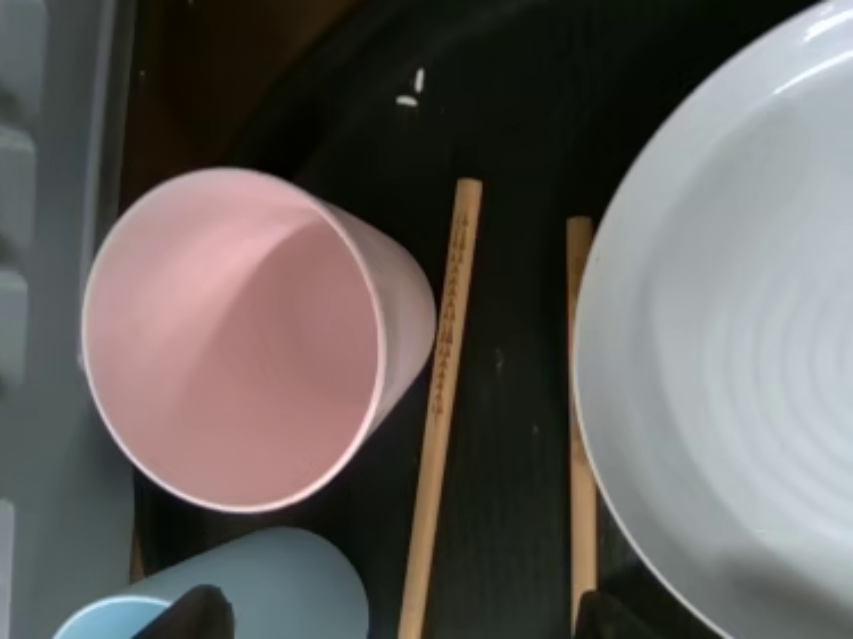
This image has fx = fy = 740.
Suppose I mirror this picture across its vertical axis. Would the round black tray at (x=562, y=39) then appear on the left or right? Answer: left
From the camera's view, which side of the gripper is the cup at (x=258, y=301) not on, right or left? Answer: right
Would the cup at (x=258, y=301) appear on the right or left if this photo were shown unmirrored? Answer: left
